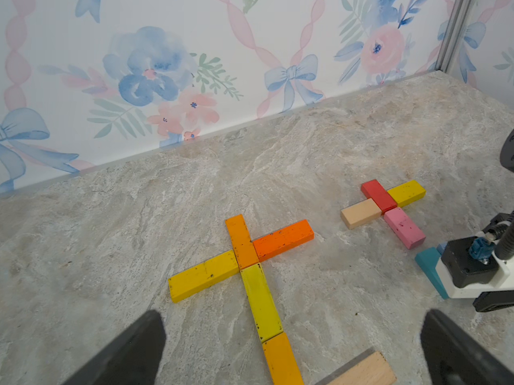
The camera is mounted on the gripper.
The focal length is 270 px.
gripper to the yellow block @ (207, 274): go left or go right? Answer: left
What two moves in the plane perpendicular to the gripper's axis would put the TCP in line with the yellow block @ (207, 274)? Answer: 4.6 inches to the left and 7.8 inches down
